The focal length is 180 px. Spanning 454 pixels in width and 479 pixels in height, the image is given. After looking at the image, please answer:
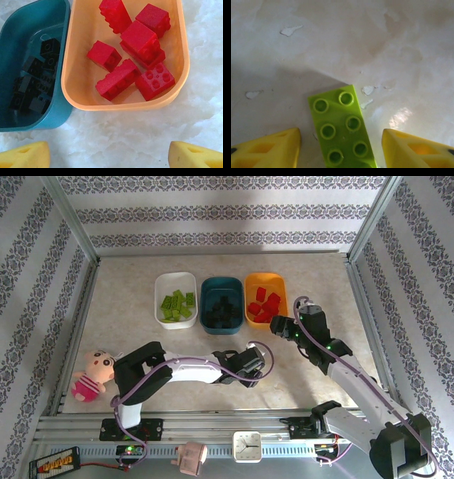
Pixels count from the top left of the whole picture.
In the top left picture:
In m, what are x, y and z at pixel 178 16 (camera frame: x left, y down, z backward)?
(-0.079, -0.080, -0.213)

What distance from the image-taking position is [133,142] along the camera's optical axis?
247mm

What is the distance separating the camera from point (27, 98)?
1.063 feet

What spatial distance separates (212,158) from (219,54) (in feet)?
0.70

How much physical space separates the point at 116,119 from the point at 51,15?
252mm

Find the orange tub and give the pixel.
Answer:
(122, 105)

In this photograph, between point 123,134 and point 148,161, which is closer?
point 148,161

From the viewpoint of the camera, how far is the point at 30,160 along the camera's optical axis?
72mm

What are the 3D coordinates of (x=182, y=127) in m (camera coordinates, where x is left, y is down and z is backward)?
(-0.090, 0.055, -0.229)

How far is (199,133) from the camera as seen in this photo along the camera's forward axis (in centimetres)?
22.0

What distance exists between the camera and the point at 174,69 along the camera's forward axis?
0.25 metres

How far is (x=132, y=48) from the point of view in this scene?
0.24 metres

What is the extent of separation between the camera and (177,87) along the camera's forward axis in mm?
184

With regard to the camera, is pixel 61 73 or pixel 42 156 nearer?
pixel 42 156

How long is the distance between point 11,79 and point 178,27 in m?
0.32

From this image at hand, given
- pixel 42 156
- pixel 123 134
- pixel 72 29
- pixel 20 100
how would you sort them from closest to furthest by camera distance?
pixel 42 156 → pixel 123 134 → pixel 72 29 → pixel 20 100

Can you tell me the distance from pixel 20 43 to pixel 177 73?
0.33 m

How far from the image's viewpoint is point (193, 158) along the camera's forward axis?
0.07 m

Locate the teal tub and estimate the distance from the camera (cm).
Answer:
(12, 39), 36.7 cm
